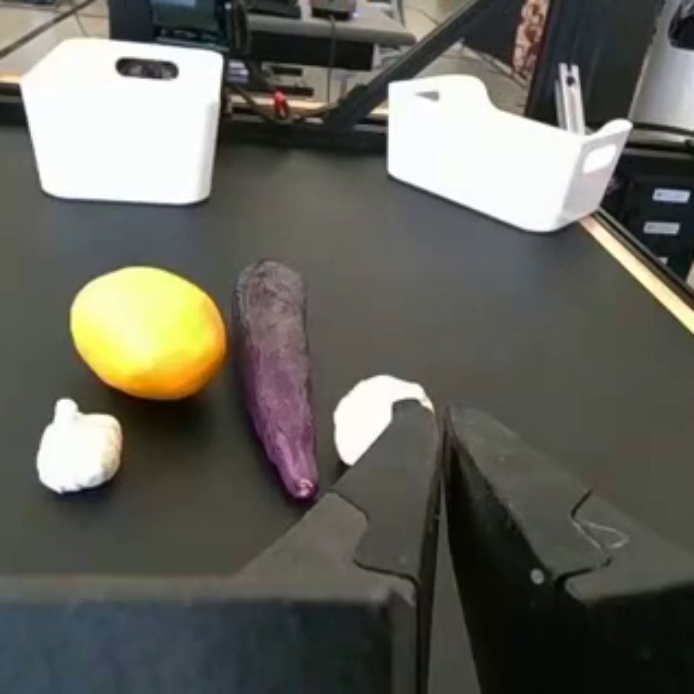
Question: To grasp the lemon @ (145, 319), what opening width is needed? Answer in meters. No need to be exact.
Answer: 0.07 meters

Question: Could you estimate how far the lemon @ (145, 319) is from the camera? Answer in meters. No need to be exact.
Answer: 0.31 meters

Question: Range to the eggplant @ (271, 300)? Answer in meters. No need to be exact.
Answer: 0.36 meters

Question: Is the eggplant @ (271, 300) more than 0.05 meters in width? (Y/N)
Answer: N

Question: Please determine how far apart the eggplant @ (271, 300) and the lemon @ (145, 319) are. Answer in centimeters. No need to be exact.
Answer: 7 centimeters

